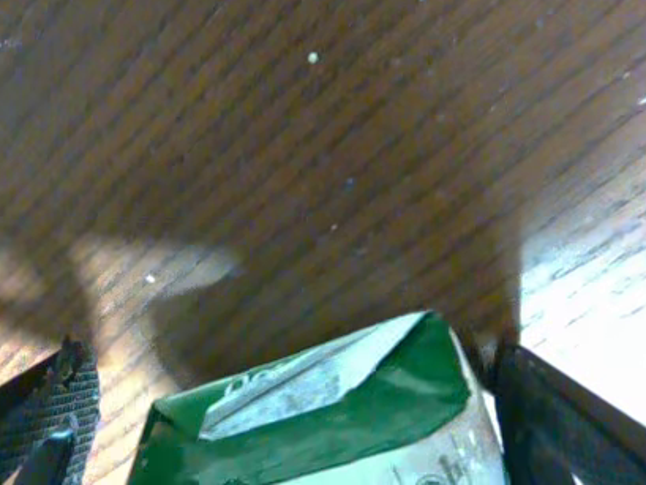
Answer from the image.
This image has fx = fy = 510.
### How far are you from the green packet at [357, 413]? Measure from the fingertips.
16 millimetres

